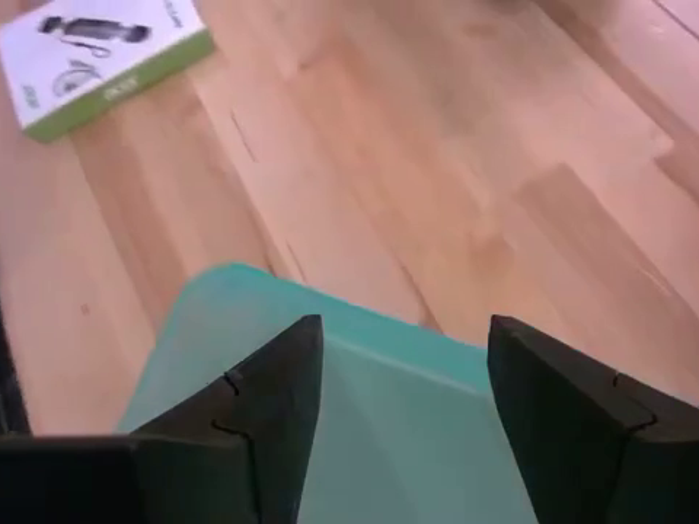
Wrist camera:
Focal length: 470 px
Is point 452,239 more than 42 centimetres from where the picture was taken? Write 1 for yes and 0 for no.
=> 0
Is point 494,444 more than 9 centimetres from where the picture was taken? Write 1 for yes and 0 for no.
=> 1
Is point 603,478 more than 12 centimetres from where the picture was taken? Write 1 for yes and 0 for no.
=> 0
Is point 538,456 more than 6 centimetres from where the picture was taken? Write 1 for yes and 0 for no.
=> 1
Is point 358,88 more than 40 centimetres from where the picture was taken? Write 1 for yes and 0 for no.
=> 0
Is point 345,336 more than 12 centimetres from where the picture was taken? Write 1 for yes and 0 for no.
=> 1
